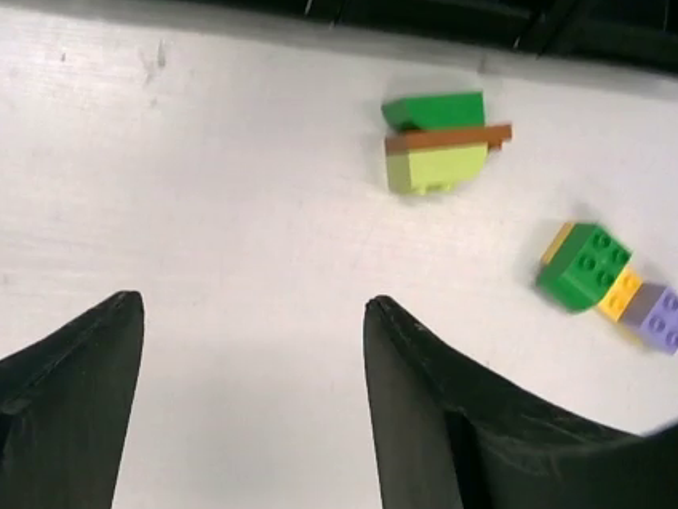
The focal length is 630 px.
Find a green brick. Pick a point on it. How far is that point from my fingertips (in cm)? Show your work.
Where the fingertips would meet: pixel (248, 306), depth ≈ 14.9 cm
Green brick: pixel (589, 261), depth ≈ 36.4 cm
Forward = object depth − fingertip depth = 36.4 − 14.9 = 21.5 cm
Right of the fingertips ≈ 19.1 cm
Down from the fingertips ≈ -0.2 cm
Total distance = √(forward² + right² + down²) = √(21.5² + 19.1² + (-0.2)²) = 28.8 cm
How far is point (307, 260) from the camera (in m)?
0.357
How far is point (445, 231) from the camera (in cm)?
37.4
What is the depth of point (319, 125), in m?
0.355
